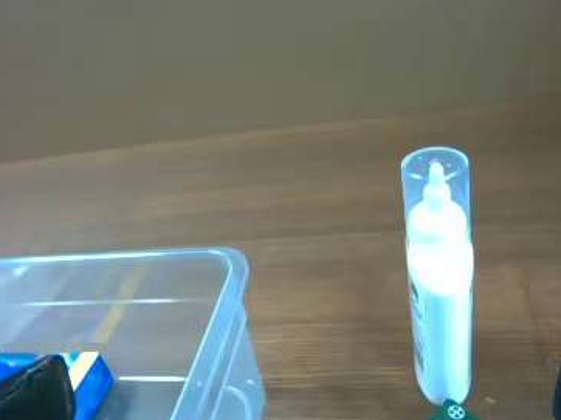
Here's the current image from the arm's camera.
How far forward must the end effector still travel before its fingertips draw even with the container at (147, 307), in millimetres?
roughly 167 mm

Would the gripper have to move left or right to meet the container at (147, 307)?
left

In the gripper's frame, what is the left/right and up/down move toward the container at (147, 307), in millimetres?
left 105 mm and down 108 mm

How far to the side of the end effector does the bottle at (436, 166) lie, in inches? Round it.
right 2 in

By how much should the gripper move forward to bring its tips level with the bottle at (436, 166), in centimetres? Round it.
roughly 13 cm

